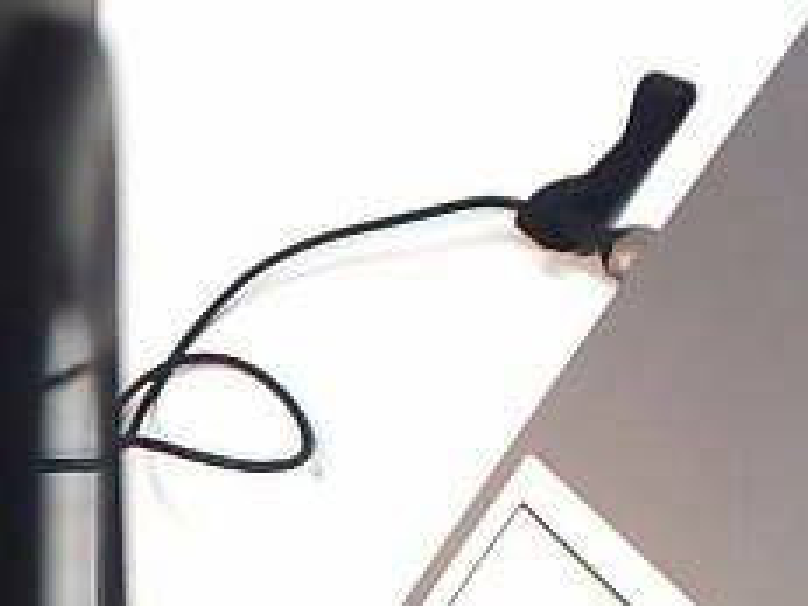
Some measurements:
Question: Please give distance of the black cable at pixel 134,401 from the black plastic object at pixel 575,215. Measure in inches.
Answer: Close to 8.2 in.

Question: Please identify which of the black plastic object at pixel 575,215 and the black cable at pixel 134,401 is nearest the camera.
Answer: It's the black plastic object.

